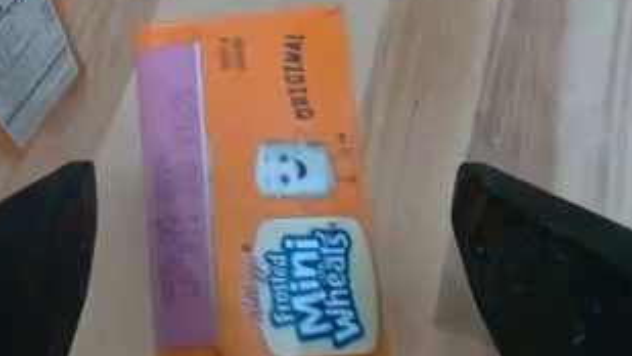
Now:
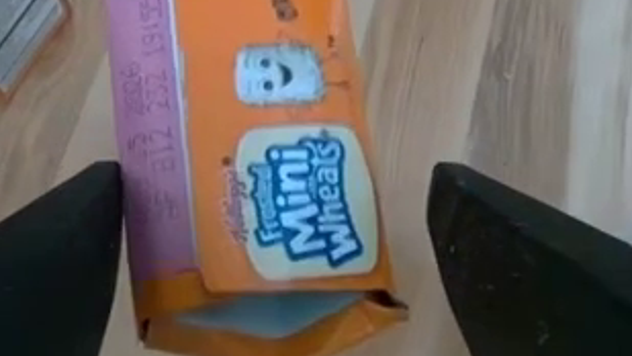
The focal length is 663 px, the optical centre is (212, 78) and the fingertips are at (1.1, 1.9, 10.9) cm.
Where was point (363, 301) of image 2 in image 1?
out of view
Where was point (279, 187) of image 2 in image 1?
[291, 273]
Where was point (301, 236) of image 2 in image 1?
[310, 319]
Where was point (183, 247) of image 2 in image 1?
[205, 324]
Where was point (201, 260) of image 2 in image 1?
[221, 338]
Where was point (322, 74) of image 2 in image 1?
[333, 170]
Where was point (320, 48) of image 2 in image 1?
[332, 145]
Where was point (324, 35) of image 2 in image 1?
[336, 133]
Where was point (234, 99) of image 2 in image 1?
[254, 190]
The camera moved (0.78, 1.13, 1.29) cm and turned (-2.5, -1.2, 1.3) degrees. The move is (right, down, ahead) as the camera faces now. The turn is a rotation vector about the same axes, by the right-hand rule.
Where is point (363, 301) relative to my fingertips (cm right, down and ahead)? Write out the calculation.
In image 1: out of view, so can't triangulate
Depth by eye ≈ 9.5 cm
Right of the camera = (x - centre x) * depth / focal length = (363 - 212) * 9.5 / 663 = 2.2 cm
Down from the camera = (y - centre y) * depth / focal length = (301 - 78) * 9.5 / 663 = 3.2 cm
Offset = (right, down, depth) - fingertips = (2.2, 3.2, 9.5) - (1.1, 1.9, 10.9) = (1.1, 1.3, -1.4) cm
Between the fingers? yes
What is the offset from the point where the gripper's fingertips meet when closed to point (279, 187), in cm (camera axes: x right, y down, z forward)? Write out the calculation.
In image 1: (291, 273)
Lens distortion: small
With the camera's turn undone = (291, 273) rotated by (2.5, 1.2, -1.3) degrees = (308, 240)
Parallax in y = 240 - 187 = 53 px
Pixels from centre = 240 - 78 = 162 px
Depth = (focal length * move down - pixels from centre * move ahead) / parallax = (663 * 1.13 - 162 * 1.29) / 53 = (749.19 - 208.98) / 53 = 540.21 / 53 = 10.2 cm
Right of the camera = (x - centre x) * depth / focal length = (279 - 212) * 10.2 / 663 = 1.0 cm
Down from the camera = (y - centre y) * depth / focal length = (187 - 78) * 10.2 / 663 = 1.7 cm
Offset = (right, down, depth) - fingertips = (1.0, 1.7, 10.2) - (1.1, 1.9, 10.9) = (-0.1, -0.2, -0.7) cm
Between the fingers? yes
